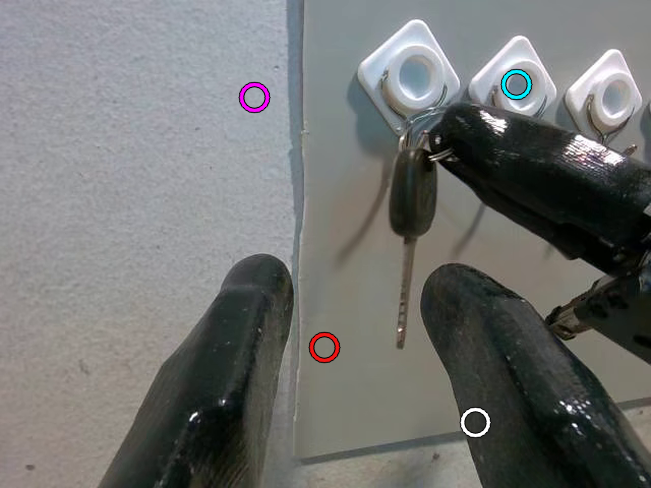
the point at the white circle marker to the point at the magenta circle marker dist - 157 mm
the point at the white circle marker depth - 75 mm
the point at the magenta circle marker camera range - 183 mm
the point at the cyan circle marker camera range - 207 mm
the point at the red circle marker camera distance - 219 mm
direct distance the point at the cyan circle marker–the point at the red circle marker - 166 mm
